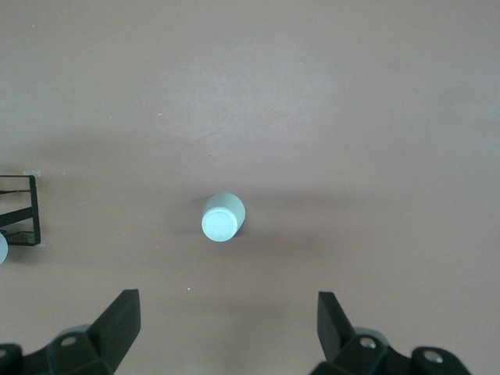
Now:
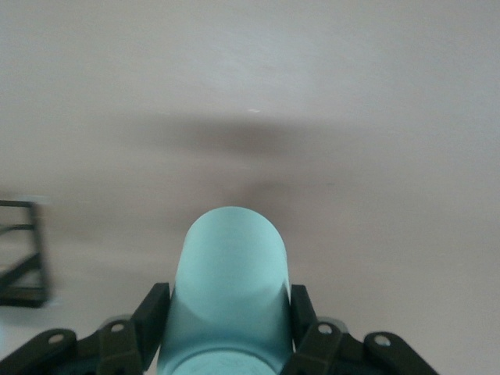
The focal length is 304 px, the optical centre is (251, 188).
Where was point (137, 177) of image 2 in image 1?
[95, 157]
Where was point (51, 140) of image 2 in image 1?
[46, 137]
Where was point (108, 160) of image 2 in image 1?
[78, 147]
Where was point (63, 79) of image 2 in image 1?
[53, 102]
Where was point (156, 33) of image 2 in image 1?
[103, 76]
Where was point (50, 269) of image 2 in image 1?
[42, 220]
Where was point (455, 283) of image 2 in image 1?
[298, 217]
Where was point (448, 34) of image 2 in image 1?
[259, 67]
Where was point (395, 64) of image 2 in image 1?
[234, 84]
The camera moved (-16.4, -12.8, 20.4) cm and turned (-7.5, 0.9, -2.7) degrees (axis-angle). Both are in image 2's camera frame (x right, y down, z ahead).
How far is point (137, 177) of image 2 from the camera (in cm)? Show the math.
In image 1: (95, 157)
Lens distortion: small
With the camera's turn undone = (95, 157) rotated by (7.5, -0.9, 2.7) degrees = (88, 108)
Parallax in y = 108 − 177 = -69 px
Pixels from centre = 108 − 188 = -80 px
Depth = (focal length × move down − pixels from centre × move ahead) / parallax = (304 × (-12.8) − (-80) × 20.4) / (-69) = (-3891.2 − (-1632)) / (-69) = -2259.2 / (-69) = 32.7 cm
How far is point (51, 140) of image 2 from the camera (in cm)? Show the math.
In image 1: (46, 137)
Lens distortion: small
With the camera's turn undone = (46, 137) rotated by (7.5, -0.9, 2.7) degrees = (36, 84)
Parallax in y = 84 − 140 = -56 px
Pixels from centre = 84 − 188 = -104 px
Depth = (focal length × move down − pixels from centre × move ahead) / parallax = (304 × (-12.8) − (-104) × 20.4) / (-56) = (-3891.2 − (-2121.6)) / (-56) = -1769.6 / (-56) = 31.6 cm
